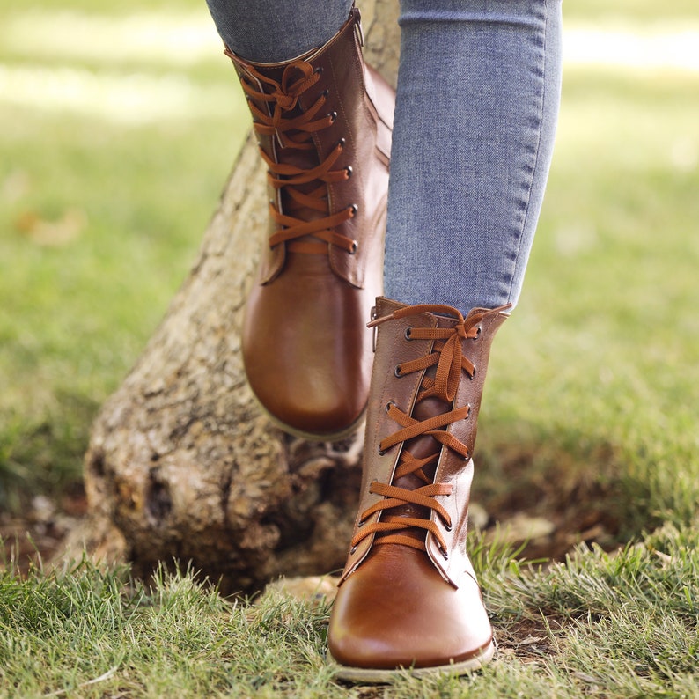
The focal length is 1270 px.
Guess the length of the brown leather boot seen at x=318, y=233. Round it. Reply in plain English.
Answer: 30 cm or so.
